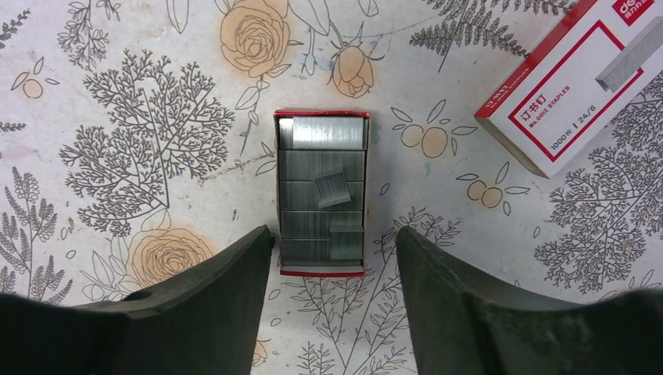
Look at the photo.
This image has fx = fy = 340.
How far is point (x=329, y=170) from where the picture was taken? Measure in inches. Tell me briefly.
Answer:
5.3 inches or so.
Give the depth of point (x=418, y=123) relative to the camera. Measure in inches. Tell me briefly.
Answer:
It's roughly 5.5 inches from the lens.
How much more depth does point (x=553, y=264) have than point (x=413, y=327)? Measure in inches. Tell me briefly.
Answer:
Around 1.7 inches, I think.
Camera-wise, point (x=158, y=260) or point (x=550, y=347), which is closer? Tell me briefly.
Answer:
Point (x=550, y=347) is closer to the camera.
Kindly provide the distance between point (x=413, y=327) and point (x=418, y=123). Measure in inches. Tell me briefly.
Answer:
Approximately 3.1 inches.
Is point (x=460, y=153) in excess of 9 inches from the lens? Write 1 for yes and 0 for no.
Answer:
0
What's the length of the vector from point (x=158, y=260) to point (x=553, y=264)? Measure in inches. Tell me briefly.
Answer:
7.3 inches
